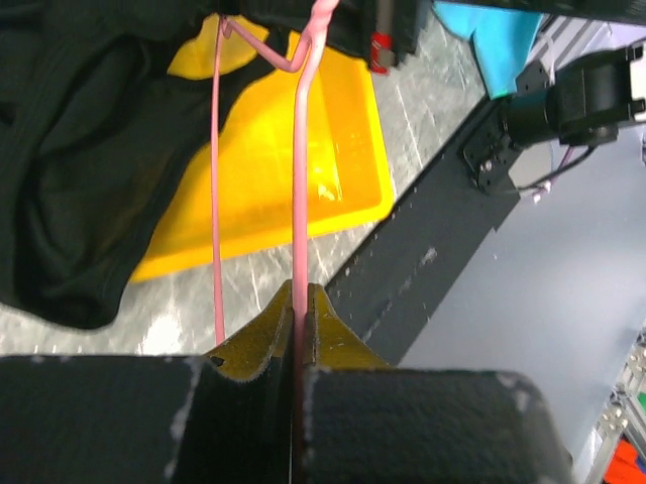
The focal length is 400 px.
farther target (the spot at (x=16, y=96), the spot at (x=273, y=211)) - the spot at (x=273, y=211)
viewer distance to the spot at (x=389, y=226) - 412 mm
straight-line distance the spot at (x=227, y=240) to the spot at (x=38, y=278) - 111 mm
